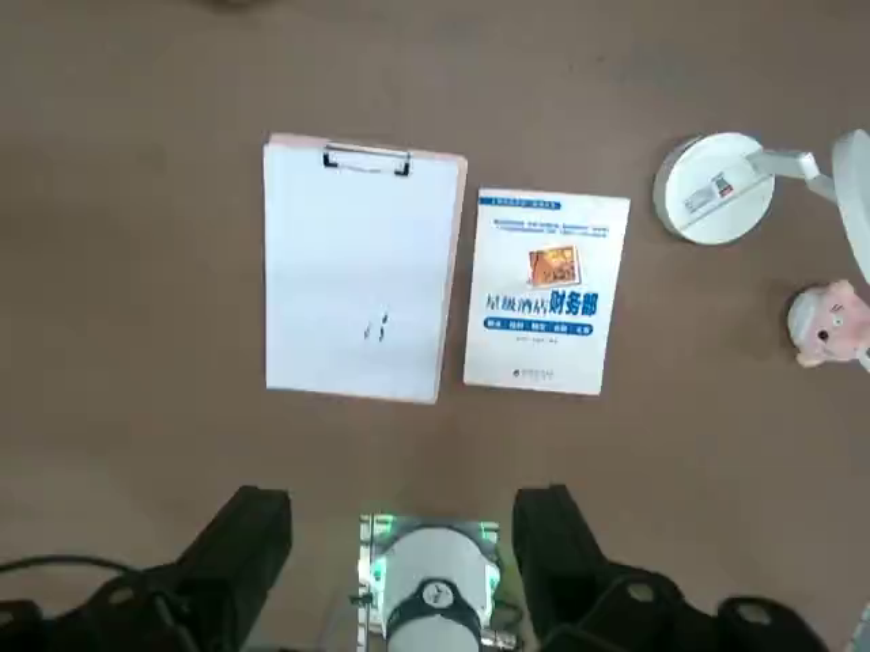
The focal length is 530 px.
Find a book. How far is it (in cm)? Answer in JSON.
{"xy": [548, 247], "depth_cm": 60.4}
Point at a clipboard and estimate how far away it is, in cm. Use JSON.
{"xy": [360, 216], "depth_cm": 60.5}
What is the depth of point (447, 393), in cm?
68.2
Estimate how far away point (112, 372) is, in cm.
68.1
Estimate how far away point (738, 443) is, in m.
0.702
